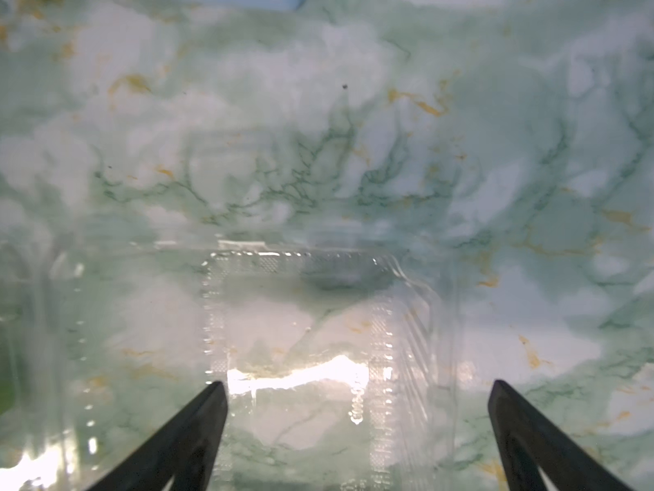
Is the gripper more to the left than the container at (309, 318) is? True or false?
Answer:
False
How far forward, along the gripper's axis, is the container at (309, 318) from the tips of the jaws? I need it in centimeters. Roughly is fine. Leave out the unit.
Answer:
5
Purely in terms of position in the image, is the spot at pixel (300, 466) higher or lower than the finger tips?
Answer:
Lower
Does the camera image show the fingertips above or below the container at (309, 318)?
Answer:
Below
